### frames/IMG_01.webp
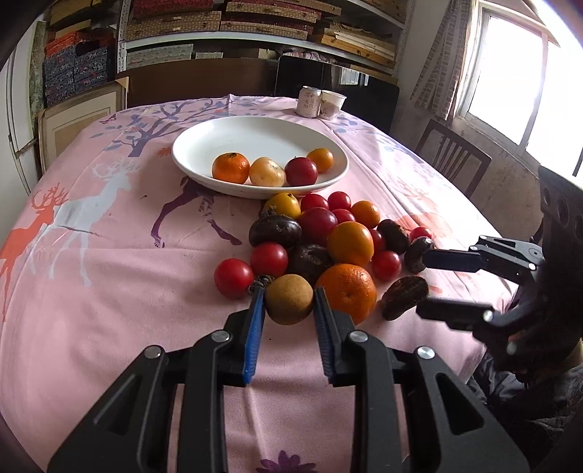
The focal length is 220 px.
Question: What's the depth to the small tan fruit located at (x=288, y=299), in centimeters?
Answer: 11.0 centimeters.

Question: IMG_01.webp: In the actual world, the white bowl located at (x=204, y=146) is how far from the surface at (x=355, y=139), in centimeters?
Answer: 36.1 centimeters.

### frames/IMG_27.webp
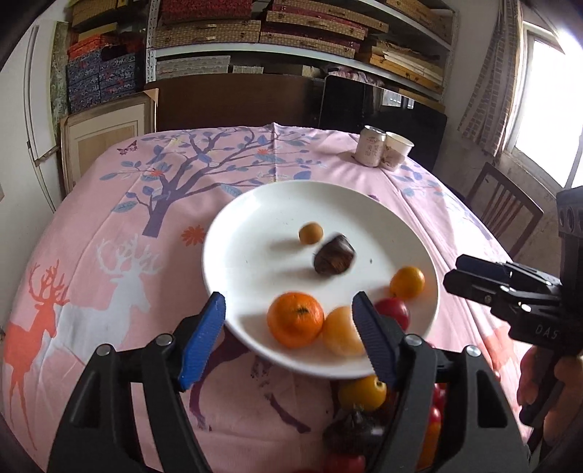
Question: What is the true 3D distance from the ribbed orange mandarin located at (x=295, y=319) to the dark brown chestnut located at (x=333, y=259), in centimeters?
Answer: 8.3 centimeters.

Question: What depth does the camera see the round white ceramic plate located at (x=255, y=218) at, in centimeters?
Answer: 26.9 centimeters.

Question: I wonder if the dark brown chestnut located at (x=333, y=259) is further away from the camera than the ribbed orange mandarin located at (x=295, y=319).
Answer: Yes.

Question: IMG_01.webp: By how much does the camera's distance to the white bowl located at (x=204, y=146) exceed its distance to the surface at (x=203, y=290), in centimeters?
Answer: 15.2 centimeters.

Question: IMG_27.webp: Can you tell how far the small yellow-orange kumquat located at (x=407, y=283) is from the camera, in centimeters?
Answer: 20.3 centimeters.

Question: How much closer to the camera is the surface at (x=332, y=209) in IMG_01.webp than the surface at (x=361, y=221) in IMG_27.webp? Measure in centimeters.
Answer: 5.4 centimeters.

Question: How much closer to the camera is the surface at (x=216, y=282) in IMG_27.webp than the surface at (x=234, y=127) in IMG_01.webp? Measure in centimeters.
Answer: 18.0 centimeters.

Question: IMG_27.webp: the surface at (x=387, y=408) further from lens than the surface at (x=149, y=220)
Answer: No.

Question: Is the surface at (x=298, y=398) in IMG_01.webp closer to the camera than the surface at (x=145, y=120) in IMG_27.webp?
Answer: Yes.

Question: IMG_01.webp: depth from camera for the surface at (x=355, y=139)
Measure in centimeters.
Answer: 49.5 centimeters.

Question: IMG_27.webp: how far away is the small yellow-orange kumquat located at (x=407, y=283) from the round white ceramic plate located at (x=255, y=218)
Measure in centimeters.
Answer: 18.8 centimeters.

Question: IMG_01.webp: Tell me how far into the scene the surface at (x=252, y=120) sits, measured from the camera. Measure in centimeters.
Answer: 38.2 centimeters.

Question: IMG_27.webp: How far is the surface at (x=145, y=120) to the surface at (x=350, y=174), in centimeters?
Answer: 104.0 centimeters.

